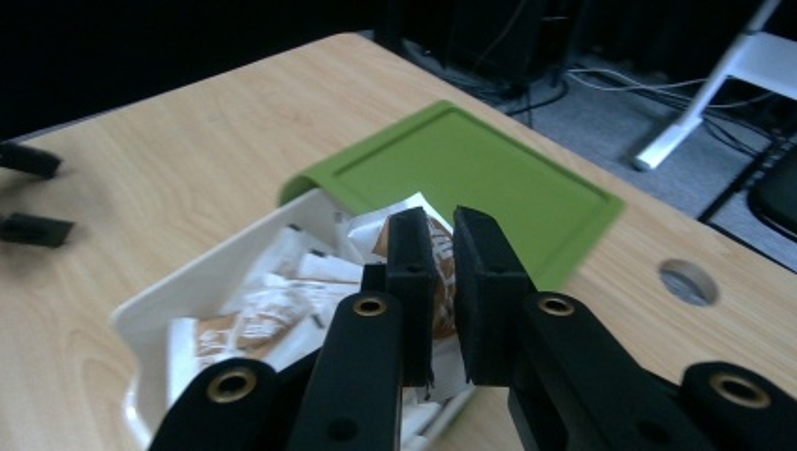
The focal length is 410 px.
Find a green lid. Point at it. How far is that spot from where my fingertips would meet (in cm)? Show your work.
Where the fingertips would meet: at (429, 256), depth ≈ 11.2 cm
Green lid: at (440, 155), depth ≈ 24.7 cm
Ahead = object depth - fingertip depth = 24.7 - 11.2 = 13.5 cm
Right of the fingertips ≈ 1.8 cm
Down from the fingertips ≈ -5.2 cm
Straight-line distance = sqrt(ahead^2 + right^2 + down^2) = sqrt(13.5^2 + 1.8^2 + (-5.2)^2) = 14.6 cm
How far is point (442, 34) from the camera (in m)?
1.638
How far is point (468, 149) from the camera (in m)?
0.254
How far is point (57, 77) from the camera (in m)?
0.658
